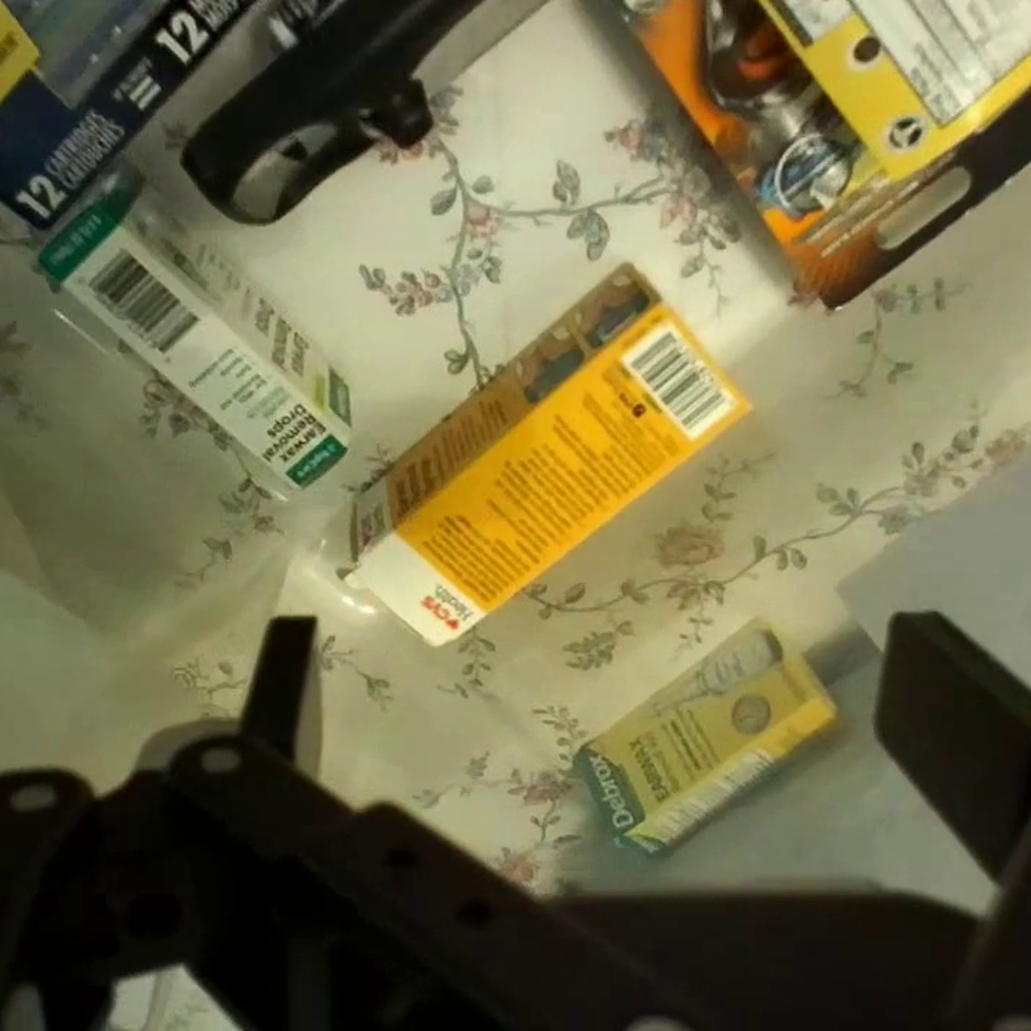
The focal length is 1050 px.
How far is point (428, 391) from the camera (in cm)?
37.3
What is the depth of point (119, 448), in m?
0.368
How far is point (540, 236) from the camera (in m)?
0.346
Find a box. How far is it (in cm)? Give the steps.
Position in the image: (610, 398)
Edge pixels: (371, 593), (690, 334)
Apparent span = √((690 - 371)² + (593 - 334)²) = 411 px
Actual span ≈ 13.7 cm
Depth = focal length · actual span / apparent span = 1050 · 13.7 / 411 = 35.0 cm
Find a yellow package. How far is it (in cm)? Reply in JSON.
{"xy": [922, 66], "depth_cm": 29.2}
